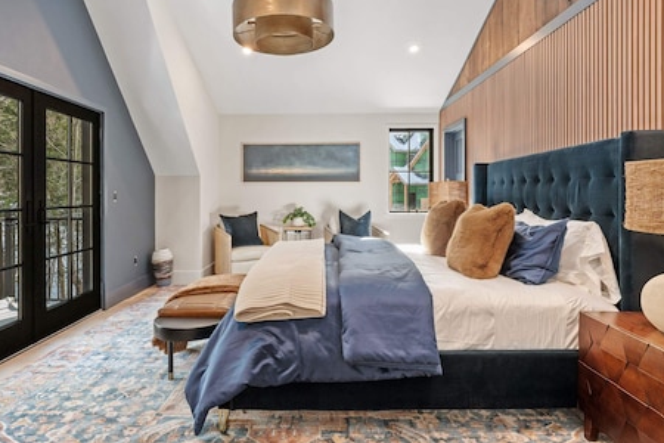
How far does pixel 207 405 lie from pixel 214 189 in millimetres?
3943

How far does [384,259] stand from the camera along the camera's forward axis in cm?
258

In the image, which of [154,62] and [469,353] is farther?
[154,62]

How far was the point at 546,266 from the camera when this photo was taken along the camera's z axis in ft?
7.55

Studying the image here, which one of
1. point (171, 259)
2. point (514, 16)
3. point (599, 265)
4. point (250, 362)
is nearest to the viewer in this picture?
point (250, 362)

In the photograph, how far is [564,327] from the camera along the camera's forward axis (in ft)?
6.74

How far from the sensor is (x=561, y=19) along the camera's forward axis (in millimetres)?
2760

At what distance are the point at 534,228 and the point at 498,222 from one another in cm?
34

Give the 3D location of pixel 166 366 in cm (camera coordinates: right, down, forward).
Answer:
(-106, 91, 268)

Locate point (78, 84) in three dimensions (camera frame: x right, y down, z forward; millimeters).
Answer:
(-2101, -1135, 3348)

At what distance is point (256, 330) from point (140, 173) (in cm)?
326

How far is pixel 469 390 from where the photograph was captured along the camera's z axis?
2.05 m

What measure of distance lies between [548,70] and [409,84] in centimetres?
218

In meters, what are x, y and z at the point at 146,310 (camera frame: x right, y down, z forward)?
(-1.72, 0.82, 3.88)

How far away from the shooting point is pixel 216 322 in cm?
245

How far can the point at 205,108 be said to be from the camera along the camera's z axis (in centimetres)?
497

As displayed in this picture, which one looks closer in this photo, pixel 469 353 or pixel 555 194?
pixel 469 353

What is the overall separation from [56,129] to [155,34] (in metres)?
1.12

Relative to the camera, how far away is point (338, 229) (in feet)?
18.4

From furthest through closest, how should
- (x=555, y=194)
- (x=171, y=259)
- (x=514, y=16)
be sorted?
(x=171, y=259)
(x=514, y=16)
(x=555, y=194)

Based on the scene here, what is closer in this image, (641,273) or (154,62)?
(641,273)

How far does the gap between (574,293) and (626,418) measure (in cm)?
60

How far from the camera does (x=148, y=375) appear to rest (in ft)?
8.41
